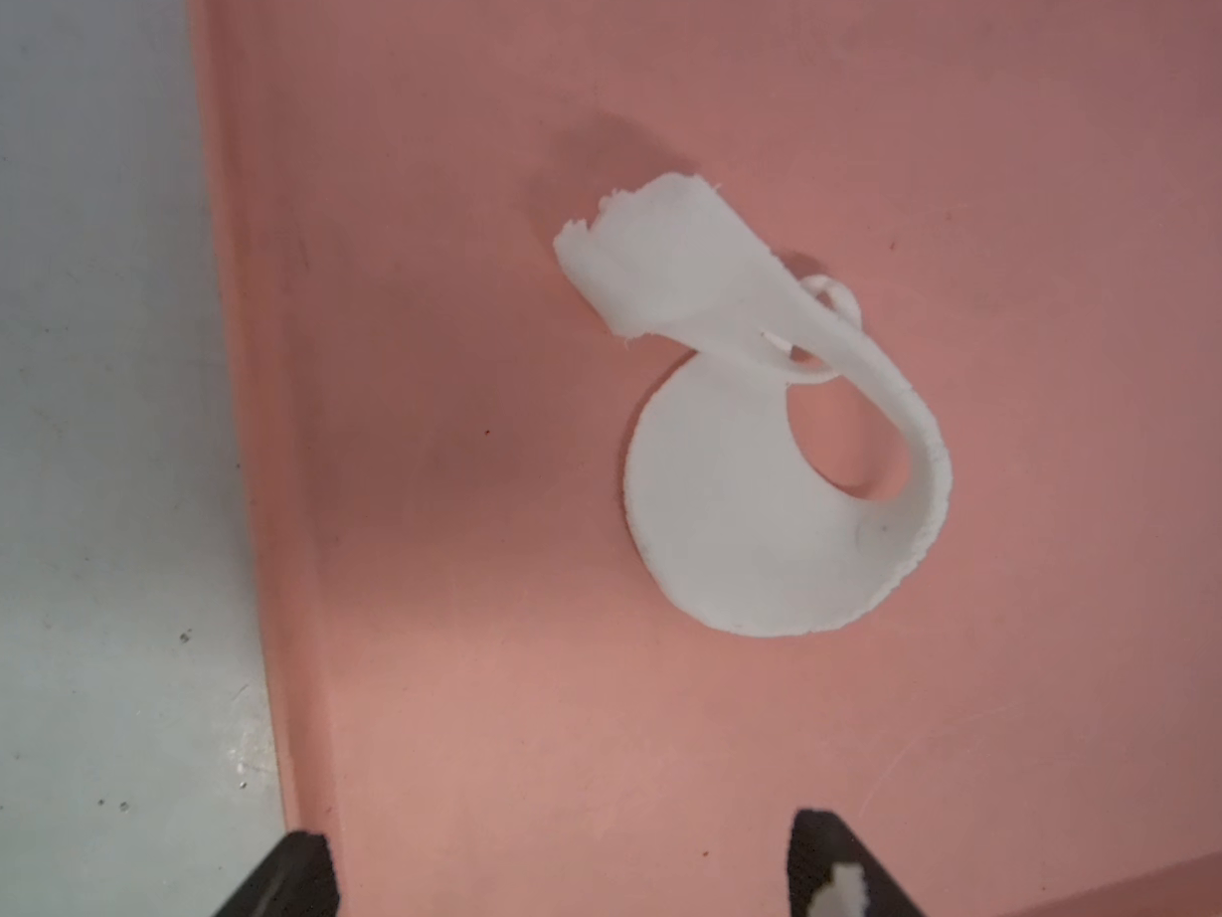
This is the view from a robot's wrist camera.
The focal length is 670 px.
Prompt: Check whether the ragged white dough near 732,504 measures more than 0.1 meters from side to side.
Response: no

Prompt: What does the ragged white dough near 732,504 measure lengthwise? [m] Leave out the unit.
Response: 0.11

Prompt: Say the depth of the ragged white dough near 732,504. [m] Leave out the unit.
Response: 0.16

